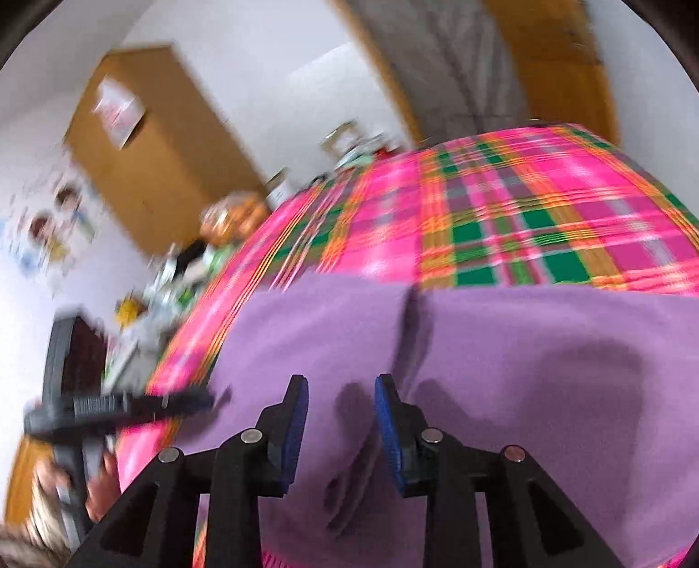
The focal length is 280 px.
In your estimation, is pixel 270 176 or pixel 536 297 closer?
pixel 536 297

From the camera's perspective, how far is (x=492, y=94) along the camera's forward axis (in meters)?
1.333

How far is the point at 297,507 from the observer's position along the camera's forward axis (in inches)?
4.38

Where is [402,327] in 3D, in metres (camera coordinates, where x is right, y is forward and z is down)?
(0.033, 0.169, 0.026)

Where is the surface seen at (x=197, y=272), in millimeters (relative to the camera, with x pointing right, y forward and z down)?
(-633, 1047, -57)

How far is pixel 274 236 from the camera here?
53.1cm

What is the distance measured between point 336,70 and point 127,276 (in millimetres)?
1822

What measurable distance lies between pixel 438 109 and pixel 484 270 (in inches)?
69.99

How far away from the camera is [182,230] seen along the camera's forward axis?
1.365 metres

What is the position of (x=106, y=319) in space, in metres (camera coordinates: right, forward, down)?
(-1.519, 1.252, 0.179)

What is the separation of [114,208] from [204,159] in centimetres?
78.3

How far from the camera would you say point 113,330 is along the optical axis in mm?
1276

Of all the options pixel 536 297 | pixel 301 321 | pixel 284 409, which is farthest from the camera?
pixel 301 321

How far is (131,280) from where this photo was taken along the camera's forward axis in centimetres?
147.3

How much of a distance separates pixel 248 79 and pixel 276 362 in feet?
5.885

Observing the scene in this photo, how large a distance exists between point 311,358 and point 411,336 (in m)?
0.070

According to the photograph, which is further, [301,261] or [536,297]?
[301,261]

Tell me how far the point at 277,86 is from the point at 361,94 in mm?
496

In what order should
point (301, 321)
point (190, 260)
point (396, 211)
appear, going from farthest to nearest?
point (190, 260) → point (396, 211) → point (301, 321)

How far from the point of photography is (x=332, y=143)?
1422 mm

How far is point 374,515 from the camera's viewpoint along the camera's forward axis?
98 mm

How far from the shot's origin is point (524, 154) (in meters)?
0.339

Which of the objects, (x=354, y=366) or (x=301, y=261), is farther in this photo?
(x=301, y=261)
